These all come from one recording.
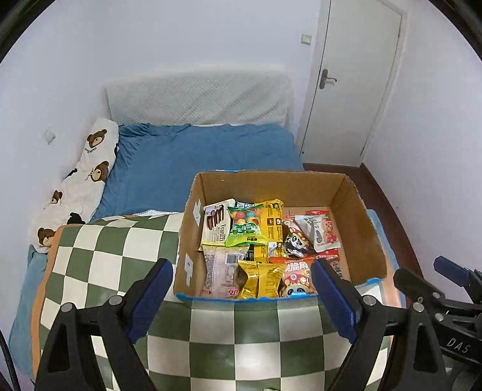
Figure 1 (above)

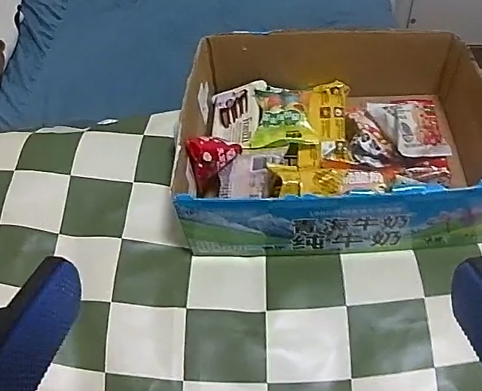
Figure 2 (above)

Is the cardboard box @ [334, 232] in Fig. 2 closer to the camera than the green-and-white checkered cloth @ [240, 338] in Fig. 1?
No.
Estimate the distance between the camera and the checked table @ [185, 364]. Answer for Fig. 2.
~419 mm.
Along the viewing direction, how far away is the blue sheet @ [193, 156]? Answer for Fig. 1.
~1181 mm.
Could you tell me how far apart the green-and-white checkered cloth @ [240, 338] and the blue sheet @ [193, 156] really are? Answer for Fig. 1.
~1083 mm.
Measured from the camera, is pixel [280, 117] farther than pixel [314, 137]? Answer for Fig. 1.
No.
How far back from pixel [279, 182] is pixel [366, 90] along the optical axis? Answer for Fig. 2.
~134 mm.
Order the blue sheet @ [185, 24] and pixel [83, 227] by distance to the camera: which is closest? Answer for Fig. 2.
Pixel [83, 227].
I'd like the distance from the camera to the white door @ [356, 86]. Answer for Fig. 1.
~1331 mm.
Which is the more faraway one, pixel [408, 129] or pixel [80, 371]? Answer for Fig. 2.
Pixel [408, 129].
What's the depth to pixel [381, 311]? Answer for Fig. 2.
~427 mm.
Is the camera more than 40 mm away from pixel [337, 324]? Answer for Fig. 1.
Yes.
